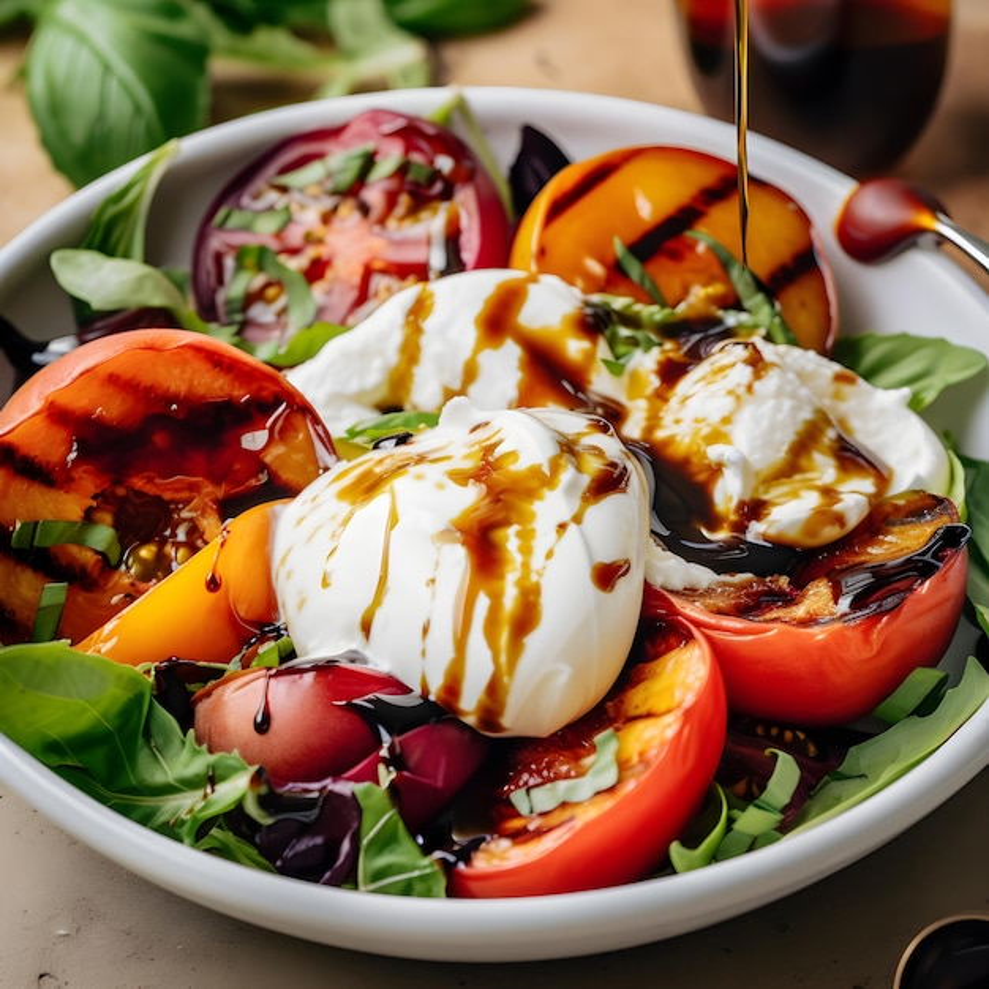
Measure the straight-line distance from the grilled peach slice @ (662, 234) to the point at (60, 229).
1: 150 mm 2: 76 mm
=> 1
What distance separates the second burrata ball @ (476, 563) from the camera?
1: 414 mm 2: 228 mm
=> 1
From the green basil leaf @ (910, 362), how far is the second burrata ball @ (476, 563)?
1: 289 mm 2: 145 mm 3: 73 mm
=> 2
Guess how far the green basil leaf @ (910, 362) is from the lens.
1: 143 mm 2: 505 mm 3: 268 mm 4: 950 mm
=> 2
Please report the distance between the lens and the grilled peach slice @ (662, 234).
1: 341 mm 2: 517 mm
=> 2
Find the depth of the chopped green herb @ (749, 291).
1: 143 mm 2: 269 mm 3: 508 mm 4: 76 mm
=> 3
